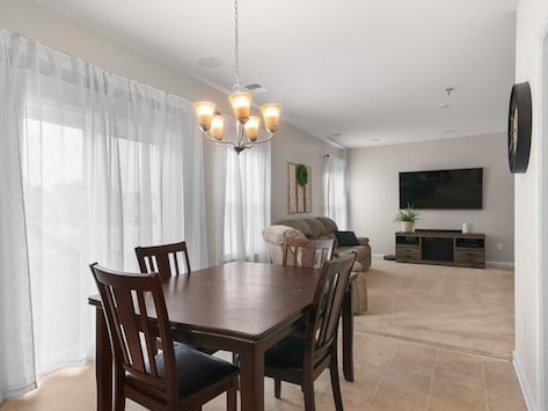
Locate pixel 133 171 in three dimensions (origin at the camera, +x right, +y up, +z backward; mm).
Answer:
(-1220, 290, -2875)

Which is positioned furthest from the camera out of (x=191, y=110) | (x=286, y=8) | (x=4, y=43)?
(x=191, y=110)

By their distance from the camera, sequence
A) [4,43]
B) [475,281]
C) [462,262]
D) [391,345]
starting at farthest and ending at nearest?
[462,262], [475,281], [391,345], [4,43]

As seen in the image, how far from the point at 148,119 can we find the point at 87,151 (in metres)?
0.69

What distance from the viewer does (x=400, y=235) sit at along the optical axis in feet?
24.6

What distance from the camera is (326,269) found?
5.12 feet

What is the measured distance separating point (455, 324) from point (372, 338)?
1008 millimetres

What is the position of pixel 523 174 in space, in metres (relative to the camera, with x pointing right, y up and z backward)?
(1.54, 0.19, -2.26)

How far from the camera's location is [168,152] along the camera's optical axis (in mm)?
3246

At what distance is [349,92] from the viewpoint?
4447 millimetres

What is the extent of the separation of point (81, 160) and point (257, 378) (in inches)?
82.0

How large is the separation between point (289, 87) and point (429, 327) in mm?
3039

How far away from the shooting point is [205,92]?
3928 mm

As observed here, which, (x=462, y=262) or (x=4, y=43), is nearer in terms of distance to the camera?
(x=4, y=43)

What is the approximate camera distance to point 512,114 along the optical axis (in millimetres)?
2470

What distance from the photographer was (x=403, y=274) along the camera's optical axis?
6.06 metres

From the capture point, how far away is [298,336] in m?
1.95

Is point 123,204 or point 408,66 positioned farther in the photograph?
point 408,66

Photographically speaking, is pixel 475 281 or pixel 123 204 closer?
pixel 123 204

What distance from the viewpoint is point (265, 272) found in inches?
96.1

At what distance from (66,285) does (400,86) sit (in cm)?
411

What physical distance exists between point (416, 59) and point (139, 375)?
3617mm

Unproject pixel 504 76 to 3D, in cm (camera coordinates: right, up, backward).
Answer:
(259, 145, -411)
